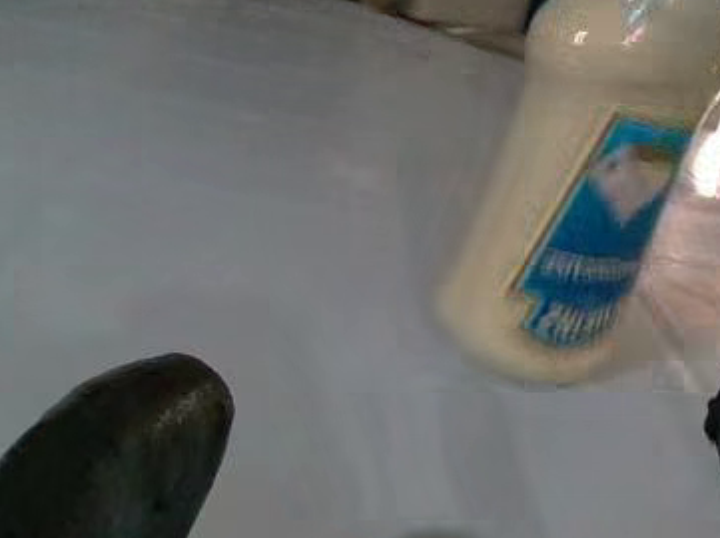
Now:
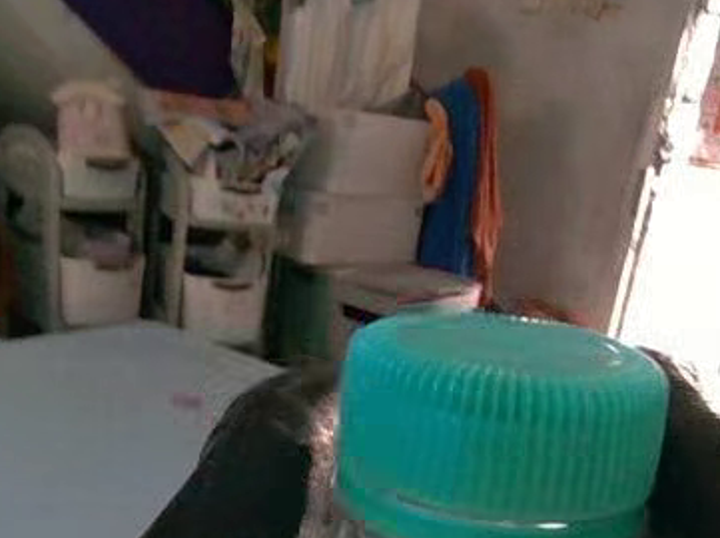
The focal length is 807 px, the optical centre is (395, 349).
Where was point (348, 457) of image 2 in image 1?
moved
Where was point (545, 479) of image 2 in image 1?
moved
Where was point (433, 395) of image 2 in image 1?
moved
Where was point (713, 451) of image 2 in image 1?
on the gripper
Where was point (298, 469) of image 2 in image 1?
on the gripper
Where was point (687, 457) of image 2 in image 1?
on the gripper
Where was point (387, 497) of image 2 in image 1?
moved
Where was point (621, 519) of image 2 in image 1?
on the gripper
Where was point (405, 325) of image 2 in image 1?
moved
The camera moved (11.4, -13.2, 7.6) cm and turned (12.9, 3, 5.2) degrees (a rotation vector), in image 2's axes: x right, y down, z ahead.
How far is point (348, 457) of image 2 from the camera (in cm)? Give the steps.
Same point in image 1: it moved, so can't triangulate
Depth by eye: about 7.1 cm
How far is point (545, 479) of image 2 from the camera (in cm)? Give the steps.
Same point in image 1: it moved, so can't triangulate
Depth by eye: about 6.5 cm
